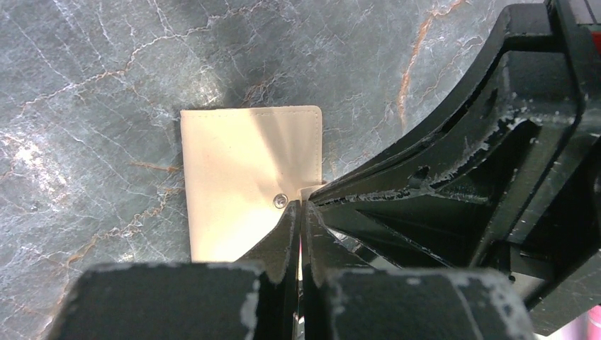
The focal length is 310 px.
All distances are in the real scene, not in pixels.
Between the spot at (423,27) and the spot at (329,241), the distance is 0.186 metres.
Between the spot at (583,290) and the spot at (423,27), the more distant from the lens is the spot at (423,27).
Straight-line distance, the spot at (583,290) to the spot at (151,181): 0.169 metres.
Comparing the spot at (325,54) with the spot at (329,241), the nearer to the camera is the spot at (329,241).
